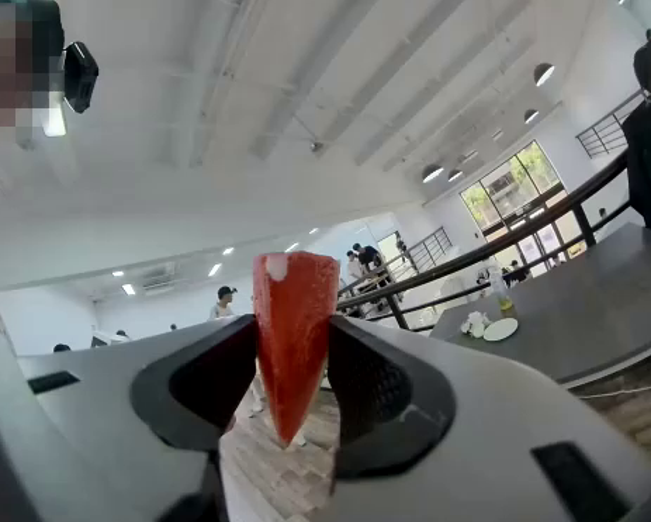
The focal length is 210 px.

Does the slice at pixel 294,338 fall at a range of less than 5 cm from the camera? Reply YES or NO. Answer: NO.
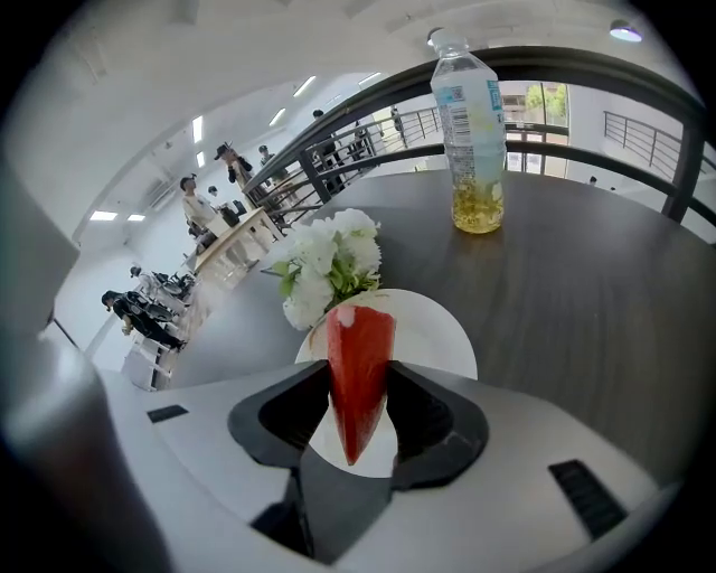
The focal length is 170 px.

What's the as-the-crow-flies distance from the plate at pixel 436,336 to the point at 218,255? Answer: About 160 cm.
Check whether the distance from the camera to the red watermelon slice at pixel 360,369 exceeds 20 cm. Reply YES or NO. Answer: NO.
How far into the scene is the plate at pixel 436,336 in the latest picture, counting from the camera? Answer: About 12 cm.
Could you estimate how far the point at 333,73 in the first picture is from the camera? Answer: About 232 cm.
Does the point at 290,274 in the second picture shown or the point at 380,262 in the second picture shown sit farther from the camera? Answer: The point at 380,262 in the second picture shown.
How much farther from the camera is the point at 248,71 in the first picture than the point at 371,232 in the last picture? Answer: 148 cm.
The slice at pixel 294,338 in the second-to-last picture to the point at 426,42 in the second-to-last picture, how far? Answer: About 436 cm.
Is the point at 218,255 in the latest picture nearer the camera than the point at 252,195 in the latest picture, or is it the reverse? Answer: The point at 218,255 in the latest picture.
